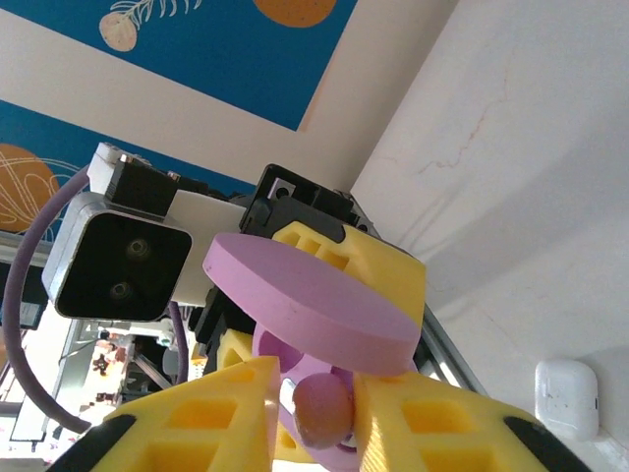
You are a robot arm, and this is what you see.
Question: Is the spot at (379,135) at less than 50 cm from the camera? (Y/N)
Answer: N

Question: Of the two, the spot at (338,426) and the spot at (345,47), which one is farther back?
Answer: The spot at (345,47) is the farther one.

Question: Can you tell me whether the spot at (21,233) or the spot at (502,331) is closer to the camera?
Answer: The spot at (502,331), by the look of it.

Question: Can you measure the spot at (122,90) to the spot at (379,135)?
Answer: 44.9 cm or so.

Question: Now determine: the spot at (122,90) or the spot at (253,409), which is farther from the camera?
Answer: The spot at (122,90), I'd say.

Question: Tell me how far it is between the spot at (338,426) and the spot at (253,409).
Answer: Just about 2.8 cm.

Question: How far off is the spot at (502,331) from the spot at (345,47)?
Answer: Roughly 49.9 cm in a straight line.

